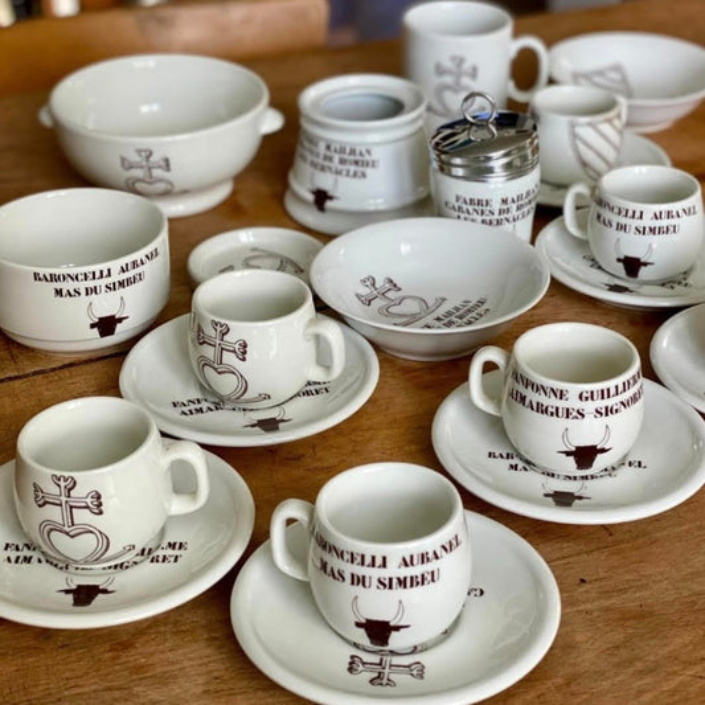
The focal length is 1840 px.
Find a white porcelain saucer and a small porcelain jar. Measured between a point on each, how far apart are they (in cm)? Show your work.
White porcelain saucer: pixel (408, 679), depth ~ 78.4 cm
Small porcelain jar: pixel (359, 152), depth ~ 107.6 cm
Difference in the image plane ~ 25.7 cm
Depth difference = 107.6 - 78.4 = 29.2 cm
Total distance = sqrt(difference in the image plane**2 + depth difference**2) = sqrt(25.7**2 + 29.2**2) = 38.9 cm
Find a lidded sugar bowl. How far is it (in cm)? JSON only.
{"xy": [487, 167], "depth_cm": 102.8}
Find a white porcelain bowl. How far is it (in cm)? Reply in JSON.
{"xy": [429, 285], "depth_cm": 102.8}
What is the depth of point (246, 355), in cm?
91.7
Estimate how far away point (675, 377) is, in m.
0.950
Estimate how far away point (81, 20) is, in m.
1.398
